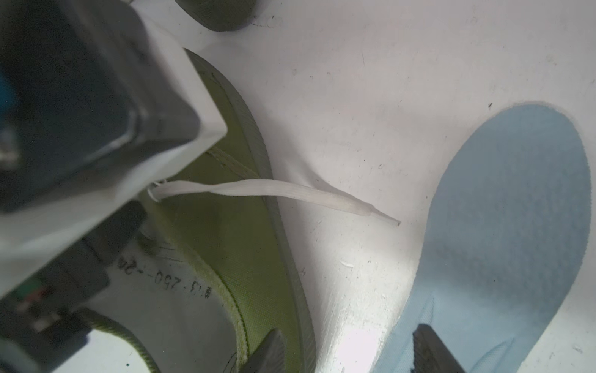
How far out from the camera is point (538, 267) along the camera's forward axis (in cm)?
12.4

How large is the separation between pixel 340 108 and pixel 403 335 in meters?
0.143

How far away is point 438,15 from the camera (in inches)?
6.28

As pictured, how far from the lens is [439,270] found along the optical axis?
0.464ft

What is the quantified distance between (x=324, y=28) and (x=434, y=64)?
0.083m

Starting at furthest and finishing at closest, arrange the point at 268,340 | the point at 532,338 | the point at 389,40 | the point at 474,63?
1. the point at 389,40
2. the point at 474,63
3. the point at 532,338
4. the point at 268,340

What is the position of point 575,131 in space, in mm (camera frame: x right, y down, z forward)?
(151, -28, 124)

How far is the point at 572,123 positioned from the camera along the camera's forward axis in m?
0.126

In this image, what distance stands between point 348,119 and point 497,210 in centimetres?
10.4

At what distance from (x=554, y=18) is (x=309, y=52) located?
15.1 centimetres

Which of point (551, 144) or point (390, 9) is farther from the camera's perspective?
point (390, 9)

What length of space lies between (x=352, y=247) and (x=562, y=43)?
0.166 meters

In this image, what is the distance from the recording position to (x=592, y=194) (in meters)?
0.119

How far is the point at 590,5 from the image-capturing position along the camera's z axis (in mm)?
130

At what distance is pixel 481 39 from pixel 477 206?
9.7cm

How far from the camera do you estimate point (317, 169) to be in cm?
18.0

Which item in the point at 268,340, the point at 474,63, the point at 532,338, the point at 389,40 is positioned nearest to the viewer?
the point at 268,340

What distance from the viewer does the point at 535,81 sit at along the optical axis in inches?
5.34

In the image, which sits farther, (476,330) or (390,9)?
(390,9)

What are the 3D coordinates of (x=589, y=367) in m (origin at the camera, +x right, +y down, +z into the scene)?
(0.148, 0.086, 0.113)

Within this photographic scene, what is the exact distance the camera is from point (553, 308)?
0.120m

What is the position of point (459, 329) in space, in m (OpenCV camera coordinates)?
(0.092, 0.075, 0.134)
